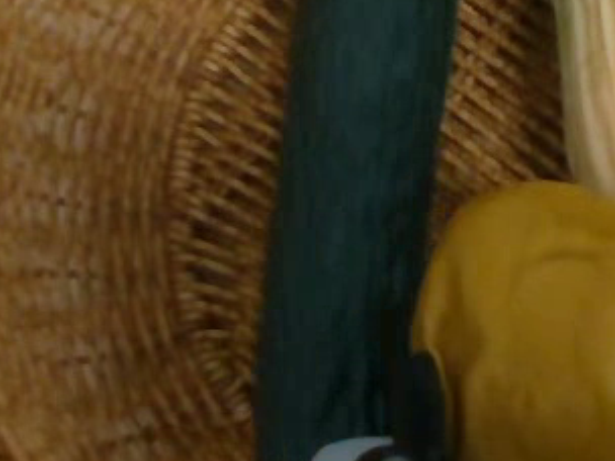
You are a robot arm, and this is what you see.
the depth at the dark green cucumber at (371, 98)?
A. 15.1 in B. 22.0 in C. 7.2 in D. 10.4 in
D
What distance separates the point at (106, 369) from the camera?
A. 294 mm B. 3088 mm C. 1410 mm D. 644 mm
A
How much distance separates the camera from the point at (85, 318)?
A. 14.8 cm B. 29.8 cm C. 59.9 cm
B
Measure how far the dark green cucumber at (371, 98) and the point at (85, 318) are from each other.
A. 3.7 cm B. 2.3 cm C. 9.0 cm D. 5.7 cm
C
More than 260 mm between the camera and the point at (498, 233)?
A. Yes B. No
B
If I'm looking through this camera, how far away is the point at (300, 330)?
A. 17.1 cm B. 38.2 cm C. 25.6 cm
C
